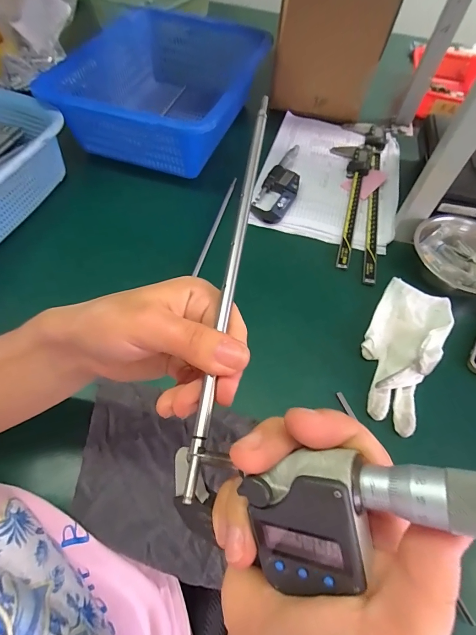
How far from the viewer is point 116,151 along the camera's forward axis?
1.677 ft

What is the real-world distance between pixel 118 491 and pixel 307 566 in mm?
226

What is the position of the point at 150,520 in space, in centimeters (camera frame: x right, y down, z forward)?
(-7.4, 17.3, 28.5)

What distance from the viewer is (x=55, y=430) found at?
32.4cm

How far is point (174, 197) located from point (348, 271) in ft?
0.963

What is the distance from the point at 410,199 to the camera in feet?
1.440

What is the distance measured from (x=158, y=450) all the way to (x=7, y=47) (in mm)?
736

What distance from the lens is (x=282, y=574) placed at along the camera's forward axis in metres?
0.129

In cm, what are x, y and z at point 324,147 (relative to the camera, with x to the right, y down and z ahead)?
(15.3, -30.1, 59.1)

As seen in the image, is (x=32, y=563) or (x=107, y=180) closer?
(x=32, y=563)

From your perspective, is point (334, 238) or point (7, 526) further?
point (334, 238)

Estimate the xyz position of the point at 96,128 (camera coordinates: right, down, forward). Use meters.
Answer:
(-0.198, -0.264, 0.467)

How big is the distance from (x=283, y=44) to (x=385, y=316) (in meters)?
0.524

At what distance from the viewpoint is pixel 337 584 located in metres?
0.118

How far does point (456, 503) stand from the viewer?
0.097 m

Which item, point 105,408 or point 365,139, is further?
point 365,139

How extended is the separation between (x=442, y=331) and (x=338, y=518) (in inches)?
14.07

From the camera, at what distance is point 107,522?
0.284 metres

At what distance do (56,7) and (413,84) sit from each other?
25.50 inches

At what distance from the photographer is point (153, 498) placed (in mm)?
292

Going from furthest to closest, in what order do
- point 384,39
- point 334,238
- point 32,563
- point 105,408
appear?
point 384,39
point 334,238
point 105,408
point 32,563

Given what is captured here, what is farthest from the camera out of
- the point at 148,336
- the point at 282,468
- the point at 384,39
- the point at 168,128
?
the point at 384,39

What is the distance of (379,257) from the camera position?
463mm
